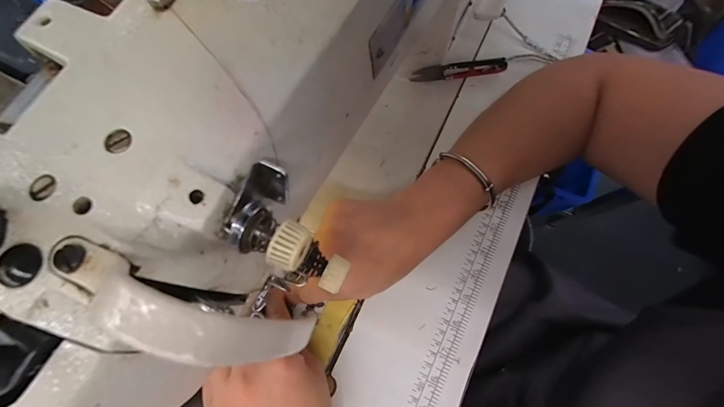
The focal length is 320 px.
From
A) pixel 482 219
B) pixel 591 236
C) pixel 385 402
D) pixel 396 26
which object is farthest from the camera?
pixel 591 236

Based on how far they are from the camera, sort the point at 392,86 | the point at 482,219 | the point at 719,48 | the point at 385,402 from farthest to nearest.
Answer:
the point at 719,48, the point at 392,86, the point at 482,219, the point at 385,402

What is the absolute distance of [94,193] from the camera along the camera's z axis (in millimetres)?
89

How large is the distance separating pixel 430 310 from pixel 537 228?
0.903m

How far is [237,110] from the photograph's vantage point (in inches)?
3.96

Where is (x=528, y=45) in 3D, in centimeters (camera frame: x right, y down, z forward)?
(18.9, -17.9, 36.1)

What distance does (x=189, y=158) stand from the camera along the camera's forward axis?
0.094 metres

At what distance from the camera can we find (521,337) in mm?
405

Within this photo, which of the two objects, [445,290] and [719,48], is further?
[719,48]

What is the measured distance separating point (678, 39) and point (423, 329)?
2.144ft

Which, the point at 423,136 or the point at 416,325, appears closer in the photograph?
the point at 416,325

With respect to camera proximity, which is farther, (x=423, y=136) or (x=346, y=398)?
(x=423, y=136)

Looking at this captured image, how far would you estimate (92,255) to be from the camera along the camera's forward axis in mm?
82

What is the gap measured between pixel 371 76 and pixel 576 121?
218 millimetres

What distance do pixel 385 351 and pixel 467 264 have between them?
0.365ft

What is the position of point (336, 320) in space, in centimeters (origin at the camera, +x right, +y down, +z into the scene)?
(-2.3, 10.7, 29.0)

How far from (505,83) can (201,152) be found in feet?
1.187

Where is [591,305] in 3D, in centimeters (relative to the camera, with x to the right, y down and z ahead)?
(31.2, 14.0, 43.2)

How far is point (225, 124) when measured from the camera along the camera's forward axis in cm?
9.9

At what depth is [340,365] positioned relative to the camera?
0.922 ft

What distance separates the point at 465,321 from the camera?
0.290 metres

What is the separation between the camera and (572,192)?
72.6 cm

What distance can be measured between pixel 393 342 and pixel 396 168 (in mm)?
167
